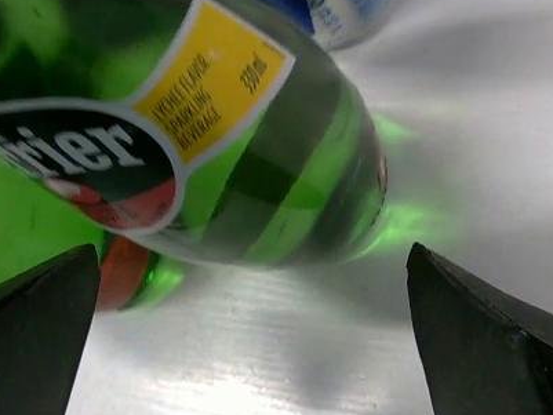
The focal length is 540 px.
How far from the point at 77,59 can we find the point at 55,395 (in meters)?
0.08

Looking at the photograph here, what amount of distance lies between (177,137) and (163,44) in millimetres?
16

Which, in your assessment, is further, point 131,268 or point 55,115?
point 131,268

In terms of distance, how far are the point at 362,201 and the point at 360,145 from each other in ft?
0.07

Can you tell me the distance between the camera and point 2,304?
0.333 ft

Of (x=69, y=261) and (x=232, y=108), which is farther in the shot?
(x=69, y=261)

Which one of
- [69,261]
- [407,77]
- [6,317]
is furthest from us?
[407,77]

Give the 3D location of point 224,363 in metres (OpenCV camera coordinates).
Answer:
(-0.020, 0.059, 0.206)

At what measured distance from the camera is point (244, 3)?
0.10m

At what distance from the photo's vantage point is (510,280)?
0.17 m

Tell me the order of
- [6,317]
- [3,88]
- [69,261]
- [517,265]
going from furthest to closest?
[517,265]
[69,261]
[6,317]
[3,88]

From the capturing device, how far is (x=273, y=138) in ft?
0.35

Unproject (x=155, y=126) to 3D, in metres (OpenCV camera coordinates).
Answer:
(-0.020, -0.013, 0.089)

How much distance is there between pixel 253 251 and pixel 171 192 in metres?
0.04

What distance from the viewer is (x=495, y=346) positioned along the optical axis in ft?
0.30

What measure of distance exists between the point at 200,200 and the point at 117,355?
14.5cm

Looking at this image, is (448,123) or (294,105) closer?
(294,105)

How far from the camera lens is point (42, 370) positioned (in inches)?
4.57

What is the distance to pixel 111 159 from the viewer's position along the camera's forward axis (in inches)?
3.60

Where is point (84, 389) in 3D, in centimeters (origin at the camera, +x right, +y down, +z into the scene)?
(-8.2, 7.7, 23.0)

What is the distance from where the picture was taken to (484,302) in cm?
10.4

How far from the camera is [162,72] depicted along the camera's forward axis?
0.281 feet

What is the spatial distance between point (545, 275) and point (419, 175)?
0.164ft
